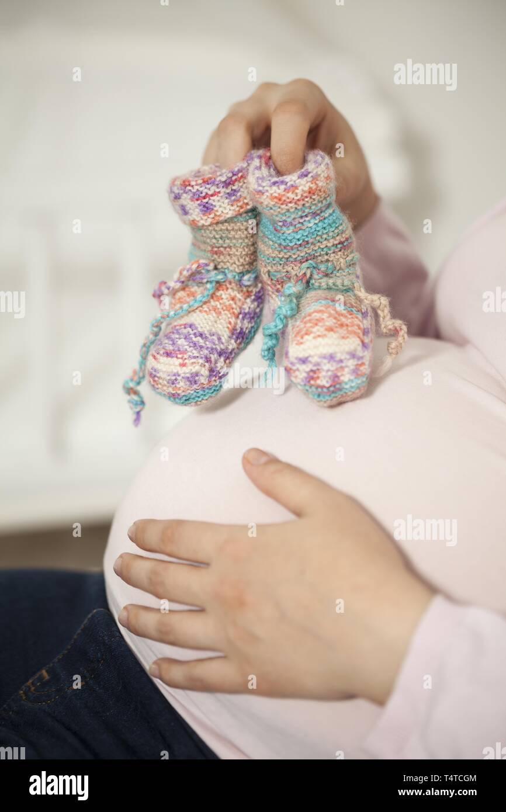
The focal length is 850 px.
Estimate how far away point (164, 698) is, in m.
0.435
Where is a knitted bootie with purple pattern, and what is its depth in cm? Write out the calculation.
Position in the image: (204, 292)
Endpoints: (177, 402), (248, 156)
Apparent size = √((248 − 177)² + (402 − 156)²) = 256 px
True size ≈ 13.0 cm
Depth = focal length × true size / apparent size = 850 × 13.0 / 256 = 43.2 cm
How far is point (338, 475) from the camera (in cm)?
40.6
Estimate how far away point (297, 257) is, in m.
0.420
